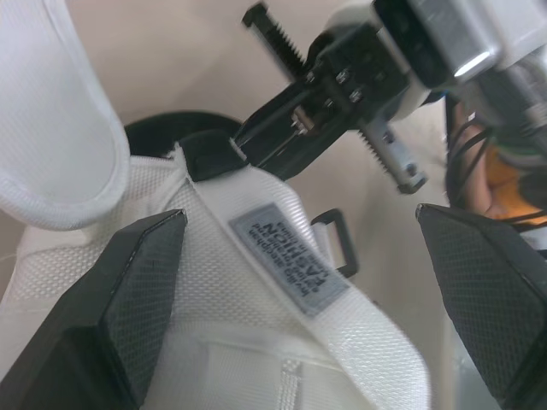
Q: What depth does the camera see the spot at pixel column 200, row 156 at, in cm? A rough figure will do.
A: It's about 12 centimeters away.
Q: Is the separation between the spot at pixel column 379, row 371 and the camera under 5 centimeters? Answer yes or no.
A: No.
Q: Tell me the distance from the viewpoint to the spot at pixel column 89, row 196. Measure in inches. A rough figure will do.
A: I'd estimate 3 inches.
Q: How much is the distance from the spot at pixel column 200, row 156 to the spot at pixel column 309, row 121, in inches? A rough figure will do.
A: roughly 2 inches
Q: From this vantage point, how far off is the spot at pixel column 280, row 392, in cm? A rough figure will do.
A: Approximately 8 centimeters.
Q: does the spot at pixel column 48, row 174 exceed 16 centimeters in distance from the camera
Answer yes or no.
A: No.
